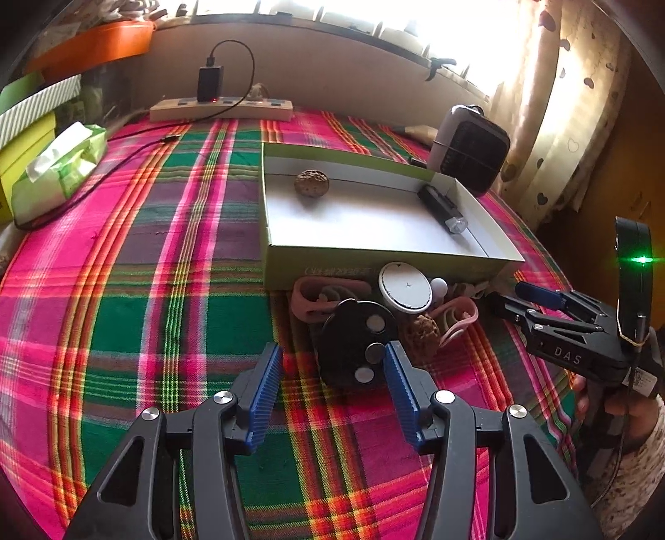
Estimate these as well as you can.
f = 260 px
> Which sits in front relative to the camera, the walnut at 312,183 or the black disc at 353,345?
The black disc.
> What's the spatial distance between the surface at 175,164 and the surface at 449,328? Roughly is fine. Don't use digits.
Two hundred ninety-two millimetres.
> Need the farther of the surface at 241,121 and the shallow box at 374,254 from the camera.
The surface at 241,121.
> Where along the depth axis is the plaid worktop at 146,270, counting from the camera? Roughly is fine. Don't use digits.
One hundred thirty-two millimetres.
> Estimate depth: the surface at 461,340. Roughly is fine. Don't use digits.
One hundred sixty-five millimetres.
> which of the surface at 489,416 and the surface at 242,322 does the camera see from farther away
The surface at 242,322.
